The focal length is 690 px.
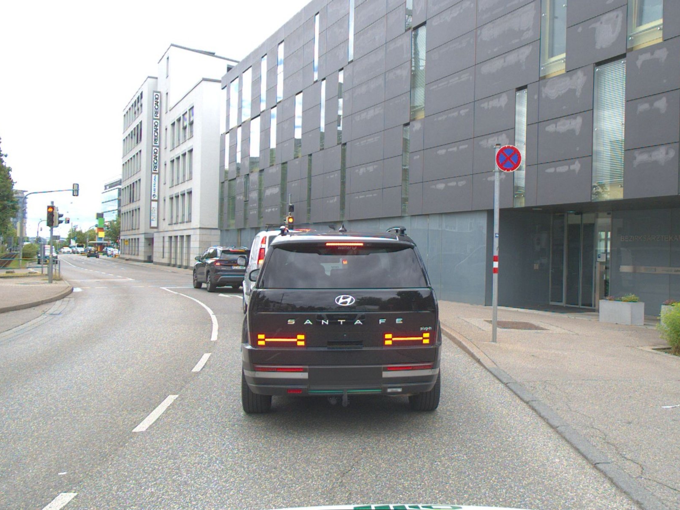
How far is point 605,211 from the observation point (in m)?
19.7

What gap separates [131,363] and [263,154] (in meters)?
31.4

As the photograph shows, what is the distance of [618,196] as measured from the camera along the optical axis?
15833 millimetres

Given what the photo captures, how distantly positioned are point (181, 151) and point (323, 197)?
114 ft

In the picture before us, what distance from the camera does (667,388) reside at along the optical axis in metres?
7.56

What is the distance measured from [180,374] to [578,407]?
493 centimetres

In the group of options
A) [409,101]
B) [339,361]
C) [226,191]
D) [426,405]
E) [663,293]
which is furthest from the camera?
[226,191]

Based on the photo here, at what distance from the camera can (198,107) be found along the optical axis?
56780mm

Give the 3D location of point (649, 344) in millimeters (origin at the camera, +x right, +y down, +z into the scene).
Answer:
(5248, 1449, 11436)

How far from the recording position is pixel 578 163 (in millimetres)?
16843

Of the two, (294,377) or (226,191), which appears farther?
(226,191)

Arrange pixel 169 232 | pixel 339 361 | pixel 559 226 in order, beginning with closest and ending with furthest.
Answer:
pixel 339 361 → pixel 559 226 → pixel 169 232

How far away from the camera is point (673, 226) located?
1779 centimetres

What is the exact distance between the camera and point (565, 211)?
20.7m

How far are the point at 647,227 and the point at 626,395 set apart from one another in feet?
41.9

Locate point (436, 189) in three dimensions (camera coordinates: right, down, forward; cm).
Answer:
(325, -210, 2288)

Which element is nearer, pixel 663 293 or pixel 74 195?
pixel 663 293

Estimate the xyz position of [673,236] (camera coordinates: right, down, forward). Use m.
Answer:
(8.81, -0.46, 17.74)

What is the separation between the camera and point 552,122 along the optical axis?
17813 mm

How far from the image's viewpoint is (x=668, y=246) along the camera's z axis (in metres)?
17.9

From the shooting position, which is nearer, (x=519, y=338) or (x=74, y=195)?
(x=519, y=338)

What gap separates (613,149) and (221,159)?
36675mm

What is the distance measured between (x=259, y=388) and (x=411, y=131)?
19490mm
